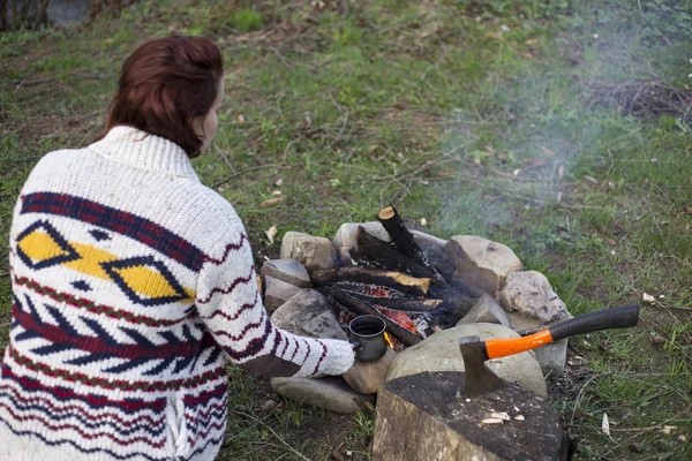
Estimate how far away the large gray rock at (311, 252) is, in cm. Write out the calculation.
Opposite edges: (280, 246), (335, 258)
Physical size ≈ 32.4 cm
Size in the image = √((335 - 280)² + (258 - 246)²) = 56 px
Focal length ≈ 680 px
Depth = focal length × physical size / size in the image = 680 × 32.4 / 56 = 393.4 cm
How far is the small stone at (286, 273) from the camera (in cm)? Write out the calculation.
Opposite edges: (260, 270), (311, 282)
Physical size ≈ 29.2 cm
Size in the image = √((311 - 260)² + (282 - 270)²) = 52 px
Depth = focal length × physical size / size in the image = 680 × 29.2 / 52 = 381.8 cm
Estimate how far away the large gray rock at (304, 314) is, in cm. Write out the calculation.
Opposite edges: (270, 317), (340, 324)
Physical size ≈ 35.0 cm
Size in the image = √((340 - 270)² + (324 - 317)²) = 70 px
Depth = focal length × physical size / size in the image = 680 × 35.0 / 70 = 340.0 cm
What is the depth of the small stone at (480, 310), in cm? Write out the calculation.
Opposite edges: (456, 323), (510, 325)
Physical size ≈ 27.1 cm
Size in the image = √((510 - 456)² + (325 - 323)²) = 54 px
Depth = focal length × physical size / size in the image = 680 × 27.1 / 54 = 341.3 cm
